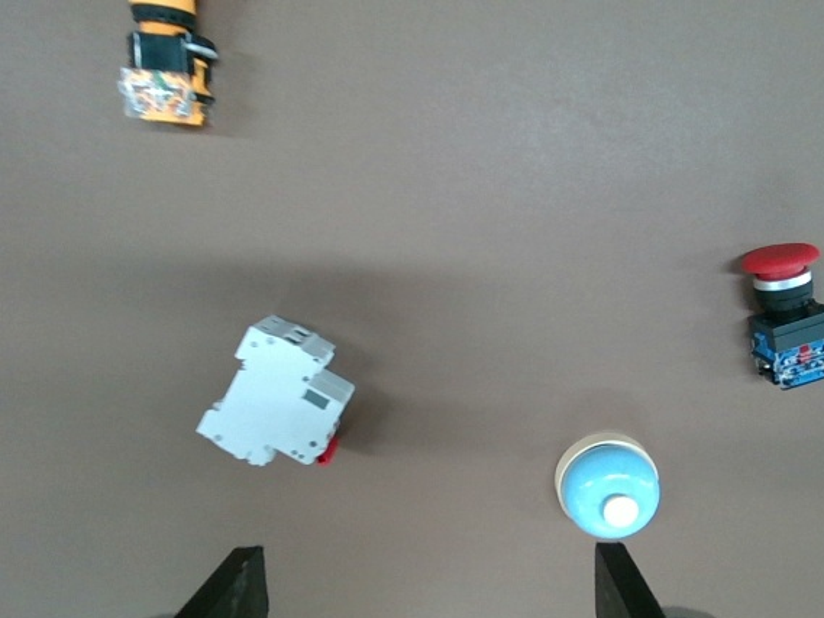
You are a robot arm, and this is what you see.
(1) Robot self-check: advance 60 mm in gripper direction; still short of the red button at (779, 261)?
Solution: yes
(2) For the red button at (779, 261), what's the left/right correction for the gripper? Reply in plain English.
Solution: The horizontal offset in the image from the tool tip to the red button at (779, 261) is 183 mm right.
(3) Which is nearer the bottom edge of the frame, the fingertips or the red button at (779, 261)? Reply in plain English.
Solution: The fingertips are nearer the bottom of the frame than the red button at (779, 261).
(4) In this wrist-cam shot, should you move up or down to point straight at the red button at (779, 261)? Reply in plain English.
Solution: In my own camera frame, to point at the red button at (779, 261) I have to go up.
